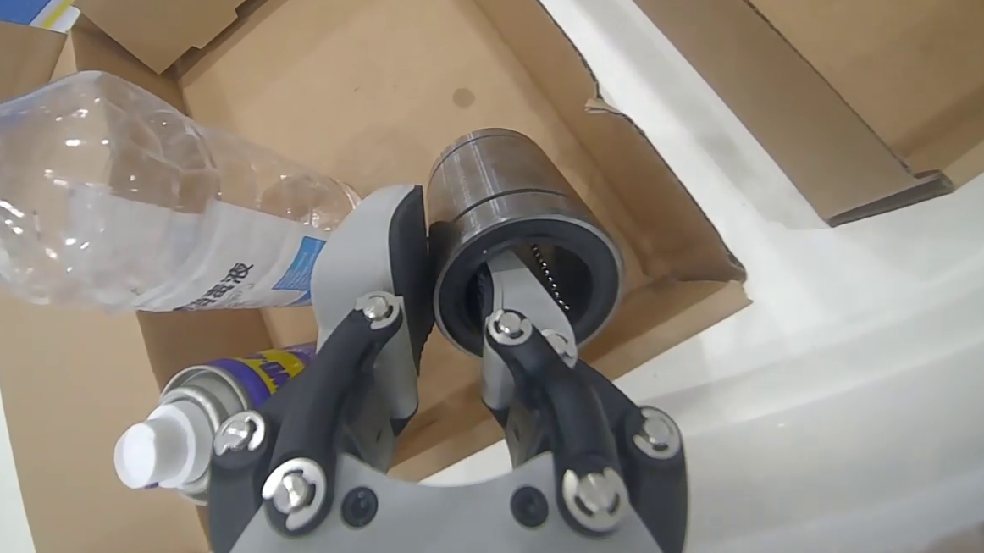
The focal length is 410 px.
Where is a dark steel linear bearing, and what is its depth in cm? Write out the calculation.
Position in the image: (520, 213)
Opposite edges: (429, 246), (607, 232)
Size in the image = sqrt((607 - 429)**2 + (246 - 232)**2) = 179 px
Physical size ~ 5.1 cm
Depth = focal length * physical size / size in the image = 410 * 5.1 / 179 = 11.7 cm
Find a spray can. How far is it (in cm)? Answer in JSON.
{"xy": [198, 407], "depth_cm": 11.8}
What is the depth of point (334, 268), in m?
0.108
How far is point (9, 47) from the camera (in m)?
0.236
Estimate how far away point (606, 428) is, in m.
0.071
